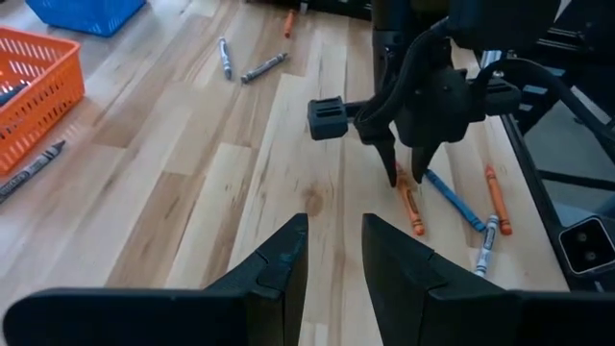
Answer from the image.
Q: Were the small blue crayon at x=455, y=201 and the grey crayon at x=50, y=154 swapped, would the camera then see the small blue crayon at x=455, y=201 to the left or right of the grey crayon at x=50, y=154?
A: Left
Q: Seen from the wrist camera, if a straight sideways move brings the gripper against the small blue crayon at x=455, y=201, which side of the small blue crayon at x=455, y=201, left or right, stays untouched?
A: Right
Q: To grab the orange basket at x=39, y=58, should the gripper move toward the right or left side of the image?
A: Left
